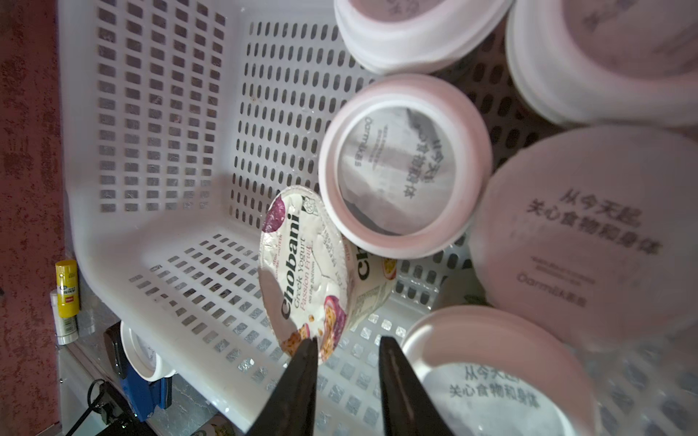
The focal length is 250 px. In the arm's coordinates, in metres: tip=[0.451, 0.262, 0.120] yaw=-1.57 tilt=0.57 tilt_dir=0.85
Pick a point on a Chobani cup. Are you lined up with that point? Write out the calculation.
Chobani cup: at (325, 283)
Going straight down, the gripper lands at: (388, 295)
Gap right in the image ≈ -0.023 m
Gap up in the image ≈ 0.014 m
Image right, in the arm's axes = (cos(yaw), sin(yaw)) = (cos(-1.57), sin(-1.57)) = (0.001, -1.000)
Image up, in the arm's axes = (-sin(yaw), cos(yaw)) = (1.000, 0.001)
Move = gap right * image right + gap up * image up = -0.023 * (0.001, -1.000) + 0.014 * (1.000, 0.001) = (0.014, 0.023) m
Goal = tip + move = (0.451, 0.262) + (0.014, 0.023) = (0.465, 0.285) m
Length of the move = sqrt(0.014^2 + 0.023^2) = 0.027 m
Lined up (within 0.02 m)? 0.027 >= 0.02, so no
